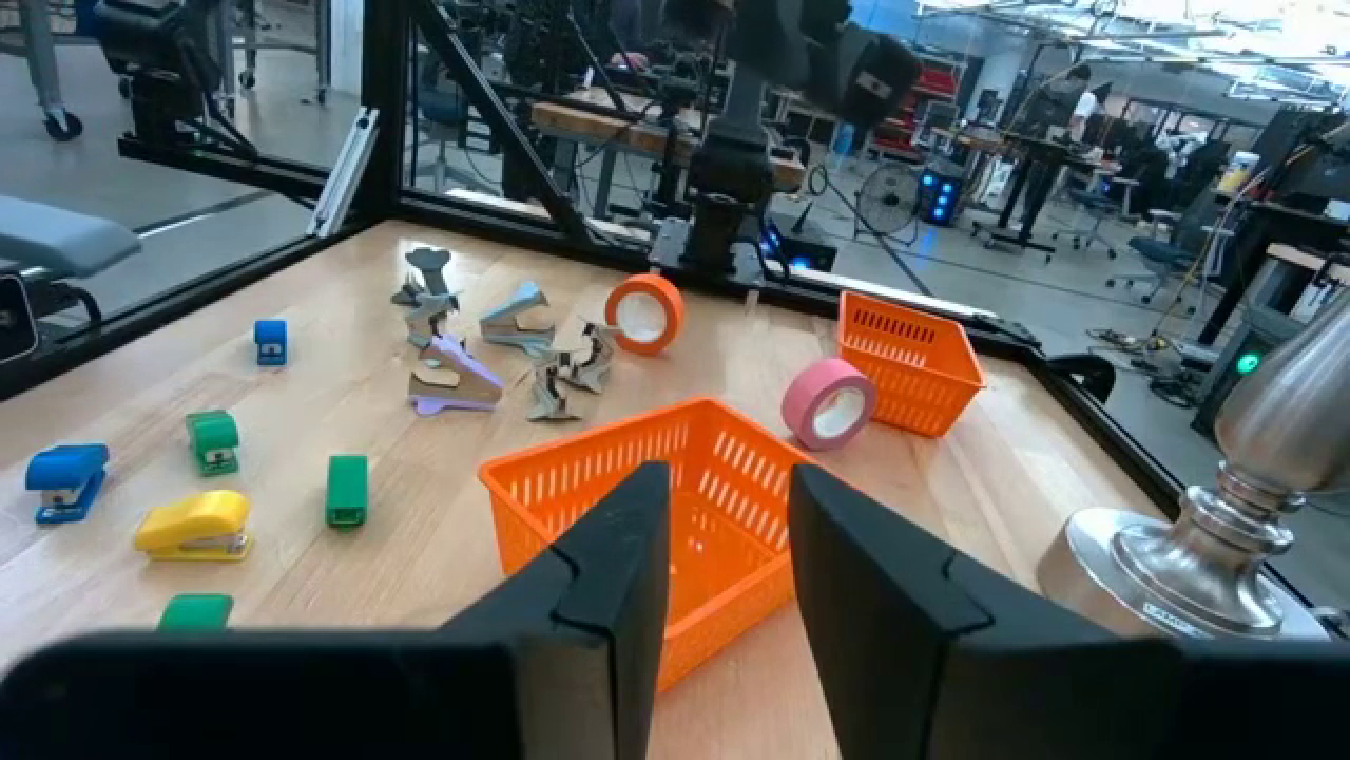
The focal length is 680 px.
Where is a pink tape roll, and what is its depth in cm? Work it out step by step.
Location: (832, 393)
Endpoints: (796, 435), (859, 372)
Apparent size = √((859 − 796)² + (435 − 372)²) = 89 px
Actual size ≈ 5.9 cm
Depth = focal length × actual size ÷ apparent size = 680 × 5.9 ÷ 89 = 45.1 cm
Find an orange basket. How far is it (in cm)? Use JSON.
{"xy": [893, 338], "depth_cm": 63.2}
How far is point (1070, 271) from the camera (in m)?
3.945
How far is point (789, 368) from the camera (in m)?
0.596
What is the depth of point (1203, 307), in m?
3.751
